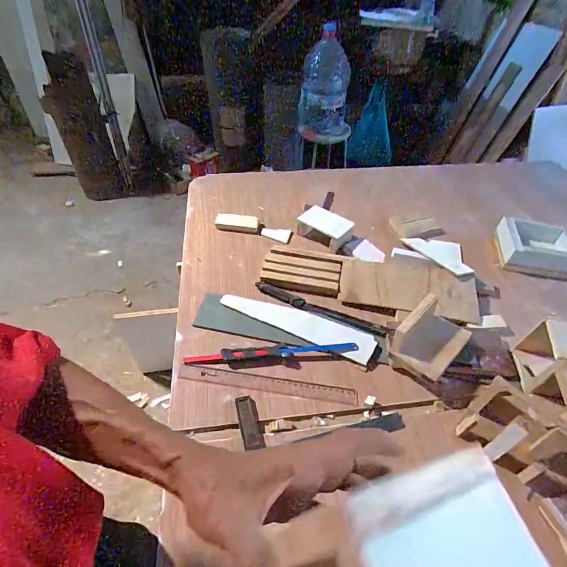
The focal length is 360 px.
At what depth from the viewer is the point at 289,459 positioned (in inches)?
9.98

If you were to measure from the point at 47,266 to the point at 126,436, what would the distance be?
204.5 centimetres

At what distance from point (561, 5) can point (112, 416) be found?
7.771ft

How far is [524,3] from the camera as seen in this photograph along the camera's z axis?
1620 millimetres

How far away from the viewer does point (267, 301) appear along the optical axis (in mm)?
738

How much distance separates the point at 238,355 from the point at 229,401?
0.08m

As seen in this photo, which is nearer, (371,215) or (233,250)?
(233,250)

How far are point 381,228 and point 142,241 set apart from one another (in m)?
1.46

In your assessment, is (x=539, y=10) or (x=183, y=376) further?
(x=539, y=10)

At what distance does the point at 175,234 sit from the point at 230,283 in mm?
1326

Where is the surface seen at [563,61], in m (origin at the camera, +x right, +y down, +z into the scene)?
(1.404, -1.113, 1.798)

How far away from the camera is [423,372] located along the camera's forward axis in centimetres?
58.7

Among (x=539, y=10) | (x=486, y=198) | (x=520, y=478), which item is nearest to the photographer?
(x=520, y=478)

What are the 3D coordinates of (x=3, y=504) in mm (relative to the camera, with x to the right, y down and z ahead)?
(-216, 171, 277)

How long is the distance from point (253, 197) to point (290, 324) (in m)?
0.45

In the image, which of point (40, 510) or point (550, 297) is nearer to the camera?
point (40, 510)

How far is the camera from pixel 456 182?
1.02 metres

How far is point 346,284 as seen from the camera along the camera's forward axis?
0.77m

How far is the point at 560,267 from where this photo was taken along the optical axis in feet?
2.65

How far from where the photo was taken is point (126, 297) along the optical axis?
1.80 metres

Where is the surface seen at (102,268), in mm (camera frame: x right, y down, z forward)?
(-971, -78, 1915)

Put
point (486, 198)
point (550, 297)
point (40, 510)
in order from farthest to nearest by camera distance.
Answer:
point (486, 198) → point (550, 297) → point (40, 510)

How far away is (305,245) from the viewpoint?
2.811 ft
